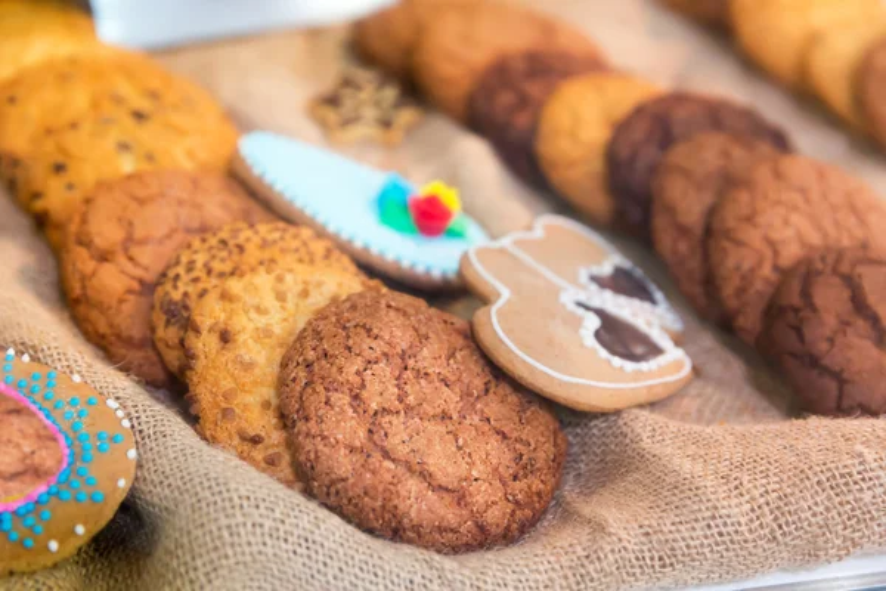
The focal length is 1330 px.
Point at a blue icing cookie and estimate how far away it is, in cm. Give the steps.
Pixel: (350, 209)
Opposite edges: (241, 147), (457, 268)
Span in pixels = √((457 - 241)² + (268 - 147)²) = 248 px
True span ≈ 8.2 cm
Distance from the camera = focal length × true span / span in pixels = 1330 × 8.2 / 248 = 44.0 cm
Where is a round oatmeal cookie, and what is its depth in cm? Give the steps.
Pixel: (417, 427)
Opposite edges: (296, 339), (538, 516)
Span in pixels = √((538 - 296)² + (516 - 339)²) = 300 px
True span ≈ 8.2 cm
Distance from the camera = focal length × true span / span in pixels = 1330 × 8.2 / 300 = 36.4 cm
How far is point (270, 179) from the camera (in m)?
0.441
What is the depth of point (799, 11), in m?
0.539
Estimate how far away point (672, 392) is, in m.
0.405
